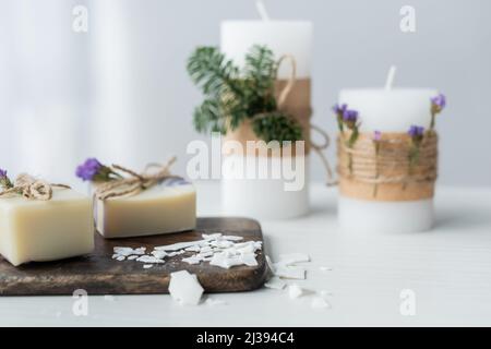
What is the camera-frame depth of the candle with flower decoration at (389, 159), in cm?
75.2
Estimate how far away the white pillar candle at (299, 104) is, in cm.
80.1
